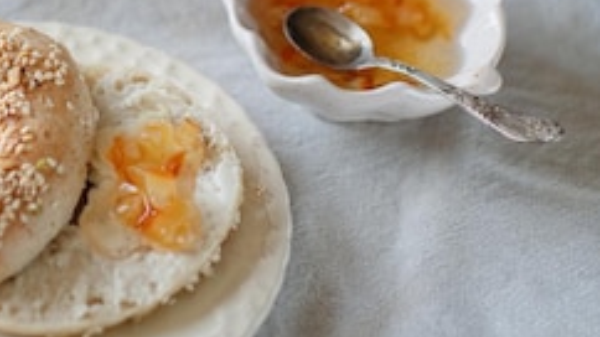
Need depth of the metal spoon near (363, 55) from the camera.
79.2 cm
